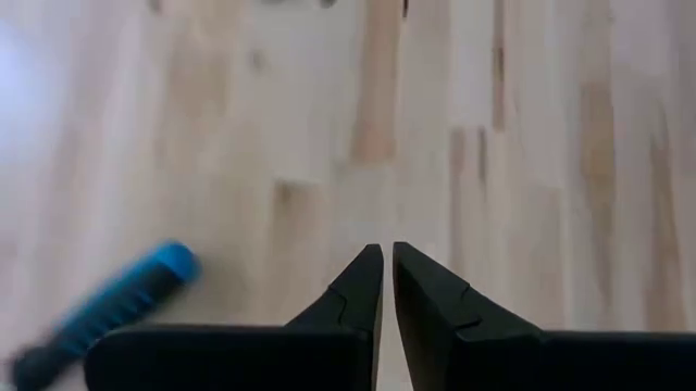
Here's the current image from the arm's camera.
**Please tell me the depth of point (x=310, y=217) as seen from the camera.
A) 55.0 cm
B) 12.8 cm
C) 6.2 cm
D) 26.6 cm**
D

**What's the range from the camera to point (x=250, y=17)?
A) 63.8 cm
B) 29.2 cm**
B

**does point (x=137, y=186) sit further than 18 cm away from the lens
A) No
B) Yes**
B

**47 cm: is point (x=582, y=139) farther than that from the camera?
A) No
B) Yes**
A

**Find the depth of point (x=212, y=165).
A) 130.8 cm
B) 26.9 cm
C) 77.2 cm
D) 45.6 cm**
B

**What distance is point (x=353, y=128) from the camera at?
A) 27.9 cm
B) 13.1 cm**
A

